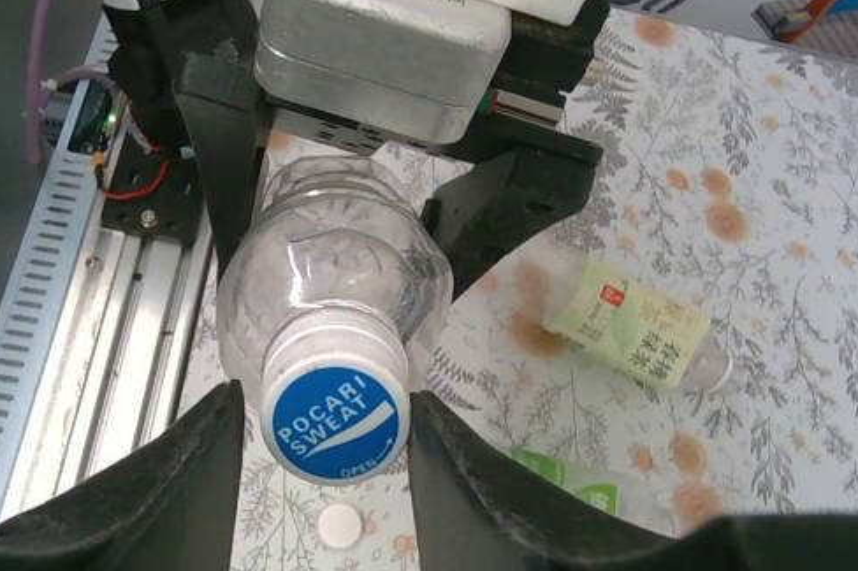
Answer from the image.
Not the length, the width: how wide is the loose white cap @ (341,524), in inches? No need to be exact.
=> about 1 in
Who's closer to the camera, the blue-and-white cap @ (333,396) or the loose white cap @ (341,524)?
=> the blue-and-white cap
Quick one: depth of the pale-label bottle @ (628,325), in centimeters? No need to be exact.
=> about 49 cm
